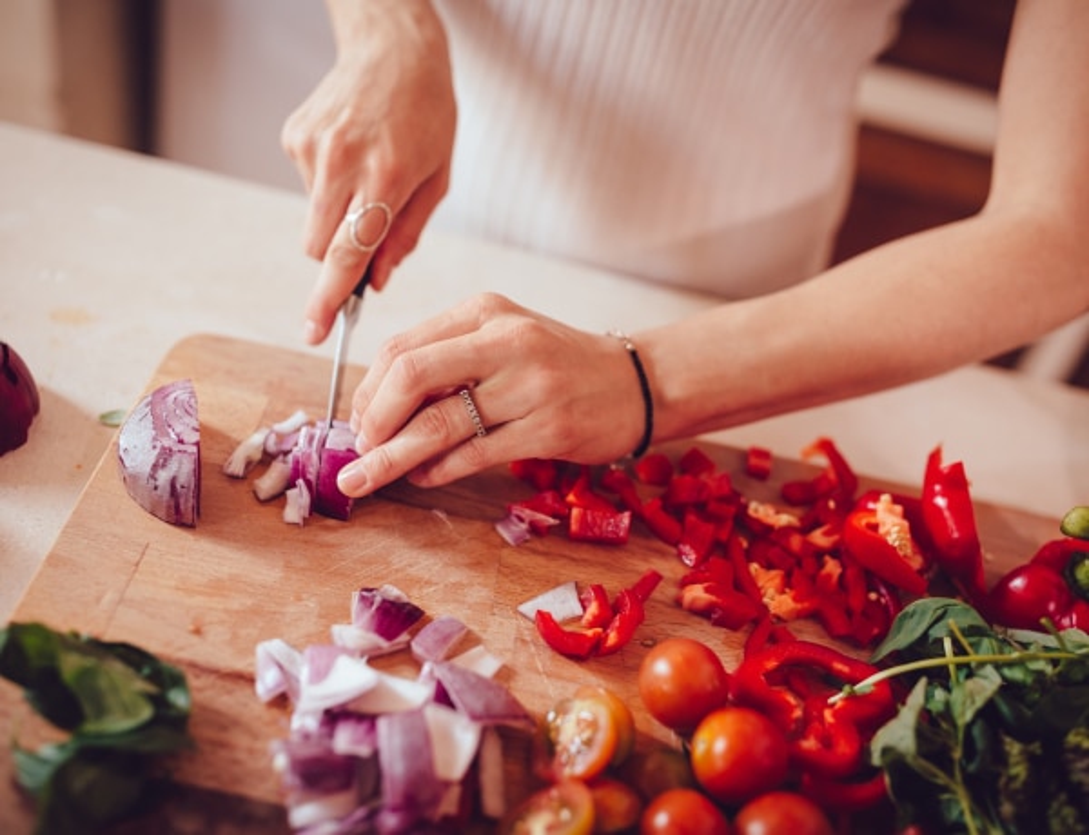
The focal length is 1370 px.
Set the gripper width for the bell pepper piece at [812, 723]: how wide is it (millimeters)? Just the number. -> 63
Can I get the width of the red bell pepper slice at [953, 525] (millimeters)? Just the number. -> 23
how long is the red onion half at [164, 454] actually, not in the image
[millimeters] Just the number. -> 59
How long is the red bell pepper slice at [953, 525] in actual size (millimeters)? Just the number. -> 76
